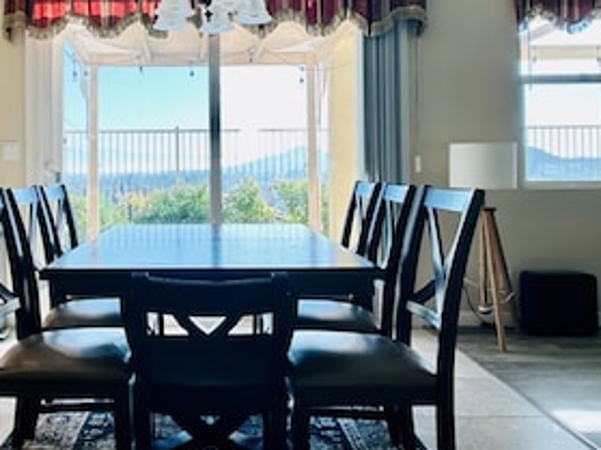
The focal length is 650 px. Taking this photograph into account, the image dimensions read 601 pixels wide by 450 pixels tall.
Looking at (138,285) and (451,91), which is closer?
(138,285)

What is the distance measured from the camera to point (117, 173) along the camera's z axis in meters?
5.24

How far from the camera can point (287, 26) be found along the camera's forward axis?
4950mm

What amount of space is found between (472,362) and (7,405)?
2.44 m

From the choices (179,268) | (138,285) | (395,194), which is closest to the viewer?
(138,285)

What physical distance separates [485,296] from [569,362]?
749 mm

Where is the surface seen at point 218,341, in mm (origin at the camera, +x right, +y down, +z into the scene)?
(-200, 267, 1553)

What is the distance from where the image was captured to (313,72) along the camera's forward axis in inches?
213

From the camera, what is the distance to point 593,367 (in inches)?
152

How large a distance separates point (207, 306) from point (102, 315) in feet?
4.16

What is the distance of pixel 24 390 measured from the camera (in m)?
1.85

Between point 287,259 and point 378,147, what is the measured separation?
8.57ft

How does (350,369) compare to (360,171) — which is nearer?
(350,369)

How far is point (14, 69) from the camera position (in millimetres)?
4131

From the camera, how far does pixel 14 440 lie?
2300 mm

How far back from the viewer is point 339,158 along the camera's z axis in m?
5.15

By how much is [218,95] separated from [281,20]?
0.66m

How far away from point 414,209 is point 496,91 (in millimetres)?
2589

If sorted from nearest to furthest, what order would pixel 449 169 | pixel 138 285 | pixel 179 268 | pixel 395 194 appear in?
pixel 138 285, pixel 179 268, pixel 395 194, pixel 449 169

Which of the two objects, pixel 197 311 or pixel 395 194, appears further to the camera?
pixel 395 194

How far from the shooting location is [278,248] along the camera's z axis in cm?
224

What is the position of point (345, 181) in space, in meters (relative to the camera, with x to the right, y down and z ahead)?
(0.31, -0.34, 5.03)

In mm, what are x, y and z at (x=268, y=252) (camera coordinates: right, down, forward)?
(-115, 83, 2121)
